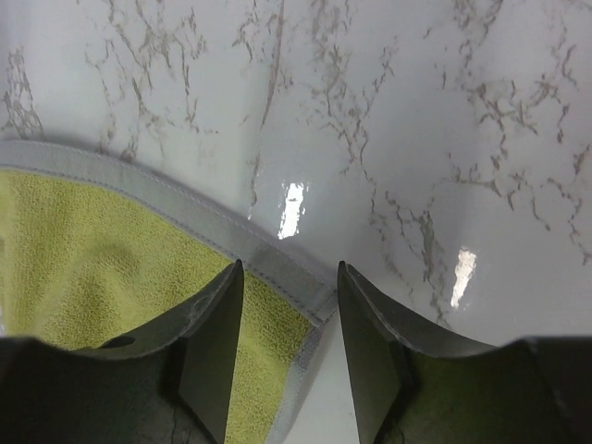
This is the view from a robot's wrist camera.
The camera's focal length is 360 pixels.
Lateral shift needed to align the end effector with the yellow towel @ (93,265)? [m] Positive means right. -0.103
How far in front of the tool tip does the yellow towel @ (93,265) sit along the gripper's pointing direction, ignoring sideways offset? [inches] 1.0
